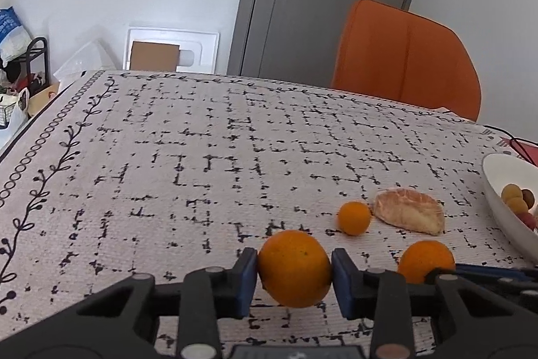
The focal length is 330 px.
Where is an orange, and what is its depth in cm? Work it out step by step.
Pixel: (293, 265)
Edge pixels: (294, 230), (294, 307)
Size in pixels = 307 - 230 = 77 px
Real size ≈ 3.4 cm
Depth = focal length × real size / size in pixels = 330 × 3.4 / 77 = 14.6 cm
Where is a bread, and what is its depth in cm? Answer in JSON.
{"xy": [404, 208], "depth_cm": 26.3}
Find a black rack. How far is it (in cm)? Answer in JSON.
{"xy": [33, 51], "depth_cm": 116.1}
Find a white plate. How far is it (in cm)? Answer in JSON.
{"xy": [531, 180], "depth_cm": 36.1}
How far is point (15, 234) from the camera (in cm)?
15.4
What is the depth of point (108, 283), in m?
0.155
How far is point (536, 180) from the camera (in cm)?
36.0
